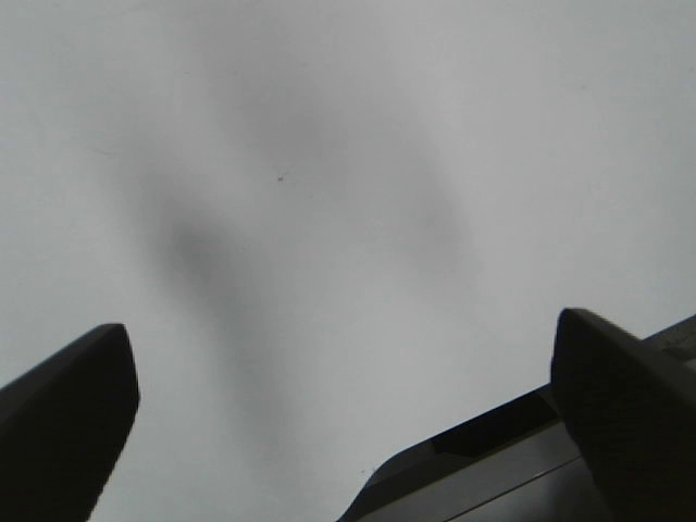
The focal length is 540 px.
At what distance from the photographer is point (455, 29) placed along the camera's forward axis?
283mm

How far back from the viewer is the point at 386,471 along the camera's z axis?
0.294 metres

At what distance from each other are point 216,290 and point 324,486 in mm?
119

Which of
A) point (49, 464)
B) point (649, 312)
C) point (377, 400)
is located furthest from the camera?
point (649, 312)

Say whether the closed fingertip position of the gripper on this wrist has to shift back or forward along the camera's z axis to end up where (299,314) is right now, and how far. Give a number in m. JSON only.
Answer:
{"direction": "forward", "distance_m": 0.157}

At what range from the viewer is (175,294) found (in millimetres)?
265

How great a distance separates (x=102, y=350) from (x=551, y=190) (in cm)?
25.7

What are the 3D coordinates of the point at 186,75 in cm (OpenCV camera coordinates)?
(-7.6, -7.8, 25.9)

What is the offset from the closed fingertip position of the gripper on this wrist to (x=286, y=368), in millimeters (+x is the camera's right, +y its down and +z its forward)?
(-31, 36, 157)

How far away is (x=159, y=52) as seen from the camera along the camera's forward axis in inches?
10.08

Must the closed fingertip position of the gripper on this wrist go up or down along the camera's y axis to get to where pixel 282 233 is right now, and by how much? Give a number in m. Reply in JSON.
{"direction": "up", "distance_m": 0.034}

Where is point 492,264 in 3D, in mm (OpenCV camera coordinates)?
(80, 15, 296)

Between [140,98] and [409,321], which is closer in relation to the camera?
[140,98]

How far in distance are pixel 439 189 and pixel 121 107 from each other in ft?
0.536

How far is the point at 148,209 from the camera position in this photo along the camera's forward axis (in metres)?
0.260

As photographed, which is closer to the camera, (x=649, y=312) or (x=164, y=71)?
(x=164, y=71)

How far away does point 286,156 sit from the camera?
270mm

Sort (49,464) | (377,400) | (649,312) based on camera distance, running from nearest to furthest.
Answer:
(49,464) < (377,400) < (649,312)

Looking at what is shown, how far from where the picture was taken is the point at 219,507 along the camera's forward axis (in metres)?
0.276

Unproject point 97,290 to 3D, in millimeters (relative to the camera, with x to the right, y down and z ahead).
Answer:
(-119, 26, 258)

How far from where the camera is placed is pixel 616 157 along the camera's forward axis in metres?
0.306

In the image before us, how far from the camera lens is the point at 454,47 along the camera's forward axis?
283 millimetres

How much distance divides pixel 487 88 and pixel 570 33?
0.187ft

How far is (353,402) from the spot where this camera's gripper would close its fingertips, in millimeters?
175

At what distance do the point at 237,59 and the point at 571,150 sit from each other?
0.611 ft

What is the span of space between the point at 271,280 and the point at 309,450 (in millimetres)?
93
